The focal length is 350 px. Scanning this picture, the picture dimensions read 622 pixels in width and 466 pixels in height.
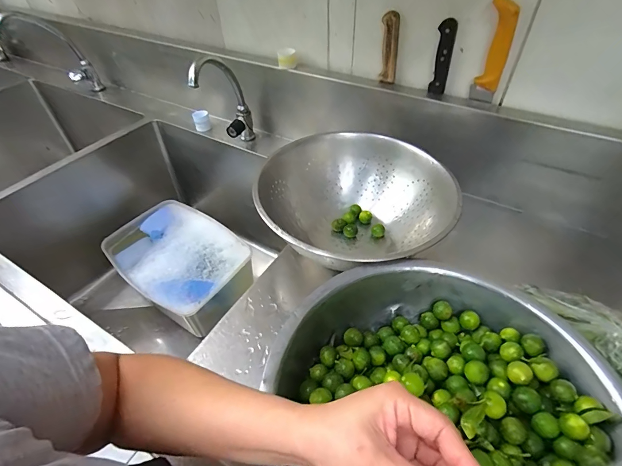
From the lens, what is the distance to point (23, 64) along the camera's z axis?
142.1cm

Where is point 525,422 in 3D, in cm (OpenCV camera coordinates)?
(23.2, 20.5, 37.5)

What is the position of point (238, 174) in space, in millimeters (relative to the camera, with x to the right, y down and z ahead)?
(-228, -184, 1096)

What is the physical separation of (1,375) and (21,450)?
0.170ft

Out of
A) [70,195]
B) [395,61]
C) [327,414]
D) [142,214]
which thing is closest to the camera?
[327,414]

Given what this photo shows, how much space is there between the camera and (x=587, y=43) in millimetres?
527

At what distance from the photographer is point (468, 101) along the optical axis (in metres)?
0.66

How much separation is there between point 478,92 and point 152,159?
2.994ft

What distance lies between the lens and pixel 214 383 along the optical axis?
11.62 inches

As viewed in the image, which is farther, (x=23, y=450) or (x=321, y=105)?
(x=321, y=105)

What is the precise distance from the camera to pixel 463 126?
28.74 inches

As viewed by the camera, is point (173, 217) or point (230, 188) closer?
point (173, 217)

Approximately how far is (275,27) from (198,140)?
1.269 feet

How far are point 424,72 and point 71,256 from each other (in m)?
0.99

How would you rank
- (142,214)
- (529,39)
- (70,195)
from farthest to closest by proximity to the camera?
(142,214) > (70,195) > (529,39)

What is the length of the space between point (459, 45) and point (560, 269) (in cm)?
47.9

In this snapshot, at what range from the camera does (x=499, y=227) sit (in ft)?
2.45

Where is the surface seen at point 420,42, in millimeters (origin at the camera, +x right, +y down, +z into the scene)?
(196, -341, 621)

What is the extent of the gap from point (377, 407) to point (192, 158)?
1.06 m

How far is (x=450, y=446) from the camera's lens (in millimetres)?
211

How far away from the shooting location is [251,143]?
0.92 m

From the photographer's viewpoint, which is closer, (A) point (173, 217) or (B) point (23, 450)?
(B) point (23, 450)

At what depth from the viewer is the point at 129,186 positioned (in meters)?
1.04
